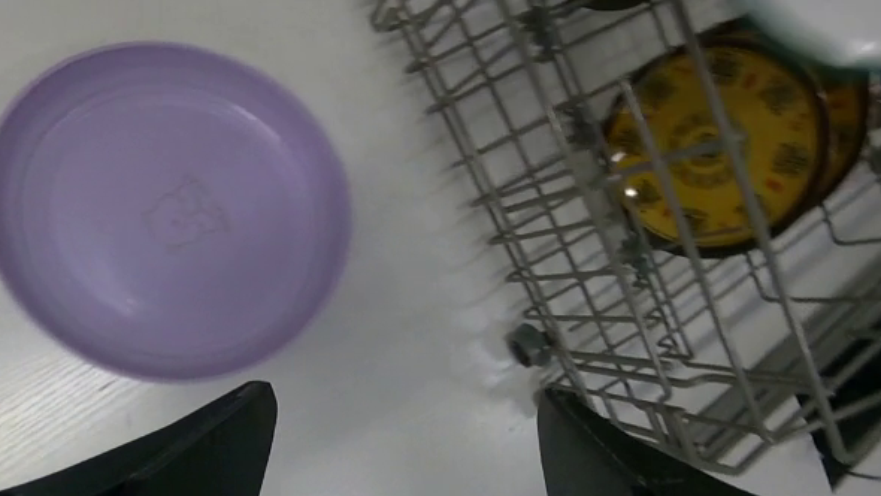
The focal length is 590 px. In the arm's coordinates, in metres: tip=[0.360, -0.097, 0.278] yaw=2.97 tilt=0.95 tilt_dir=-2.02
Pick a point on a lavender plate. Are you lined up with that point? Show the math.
Lavender plate: pixel (165, 194)
Going straight down, the gripper lands at: (277, 364)
Error right in the image: about -0.070 m
Error up in the image: about 0.106 m
Image right, in the arm's axes = (cos(yaw), sin(yaw)) = (cos(2.97), sin(2.97)) = (-0.985, 0.171)
Image up, in the arm's axes = (-sin(yaw), cos(yaw)) = (-0.171, -0.985)
Move = error right * image right + error up * image up = -0.070 * (-0.985, 0.171) + 0.106 * (-0.171, -0.985) = (0.051, -0.116) m
Goal = tip + move = (0.360, -0.097) + (0.051, -0.116) = (0.411, -0.213) m
Length of the move = sqrt(0.051^2 + (-0.116)^2) = 0.127 m
Lined up (within 0.02 m)? 0.127 >= 0.02, so no
